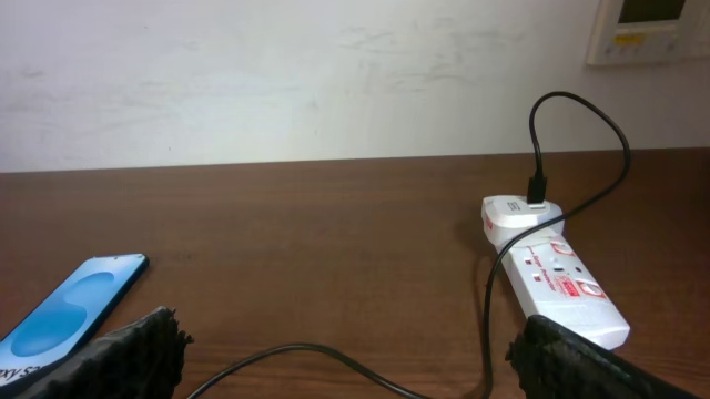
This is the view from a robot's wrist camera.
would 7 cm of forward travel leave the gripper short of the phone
Yep
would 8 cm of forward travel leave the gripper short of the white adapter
Yep
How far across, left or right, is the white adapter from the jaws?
Right 16.9 cm
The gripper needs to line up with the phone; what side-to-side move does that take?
Left 26.2 cm
